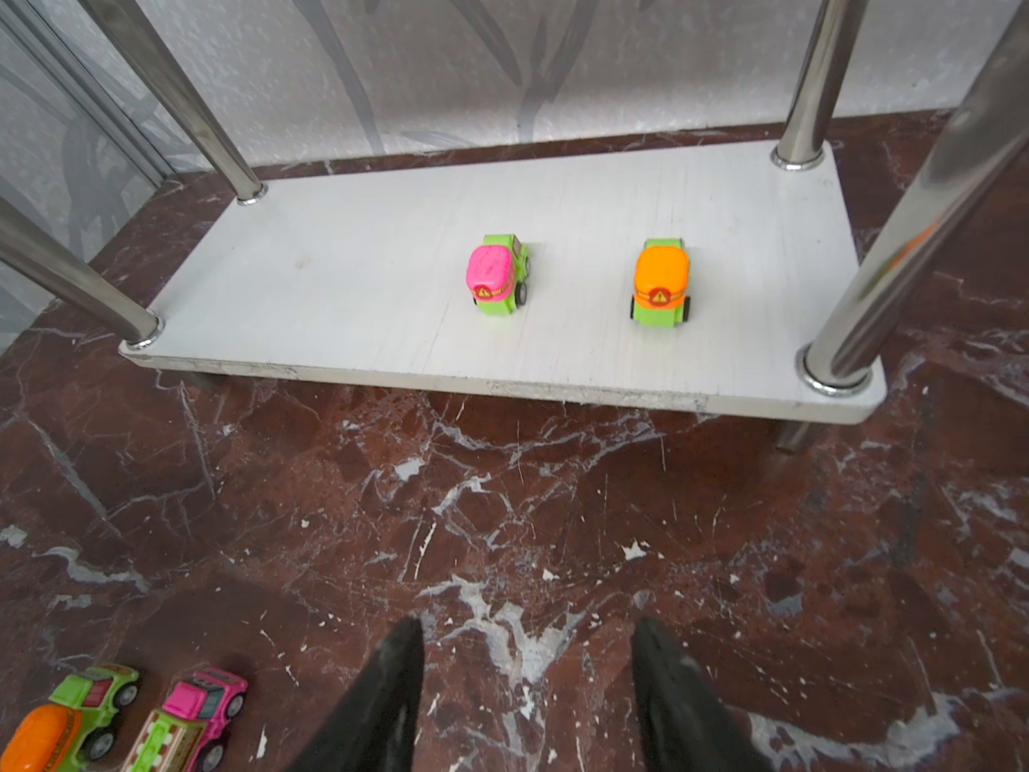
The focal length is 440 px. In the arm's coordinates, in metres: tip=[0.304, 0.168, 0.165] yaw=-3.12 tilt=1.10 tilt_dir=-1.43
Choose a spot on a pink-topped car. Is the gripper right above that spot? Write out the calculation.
Pink-topped car: pixel (497, 274)
Going straight down, the gripper lands at: (588, 684)
Error right in the picture: about -0.024 m
Error up in the picture: about 0.176 m
Picture right, in the arm's axes = (cos(yaw), sin(yaw)) = (cos(-3.12), sin(-3.12)) = (-1.000, -0.022)
Picture up, in the arm's axes = (-sin(yaw), cos(yaw)) = (0.022, -1.000)
Move = error right * picture right + error up * picture up = -0.024 * (-1.000, -0.022) + 0.176 * (0.022, -1.000) = (0.028, -0.175) m
New position = tip + move = (0.304, 0.168) + (0.028, -0.175) = (0.332, -0.007) m
Length of the move = sqrt(0.028^2 + (-0.175)^2) = 0.177 m
Lined up (within 0.02 m)? 0.177 >= 0.02, so no
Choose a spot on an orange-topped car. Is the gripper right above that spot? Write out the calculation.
Orange-topped car: pixel (661, 282)
Going straight down, the gripper lands at: (588, 684)
Error right in the picture: about 0.059 m
Error up in the picture: about 0.148 m
Picture right, in the arm's axes = (cos(yaw), sin(yaw)) = (cos(-3.12), sin(-3.12)) = (-1.000, -0.022)
Picture up, in the arm's axes = (-sin(yaw), cos(yaw)) = (0.022, -1.000)
Move = error right * picture right + error up * picture up = 0.059 * (-1.000, -0.022) + 0.148 * (0.022, -1.000) = (-0.056, -0.149) m
New position = tip + move = (0.304, 0.168) + (-0.056, -0.149) = (0.248, 0.019) m
Length of the move = sqrt((-0.056)^2 + (-0.149)^2) = 0.159 m
Lined up (within 0.02 m)? 0.159 >= 0.02, so no
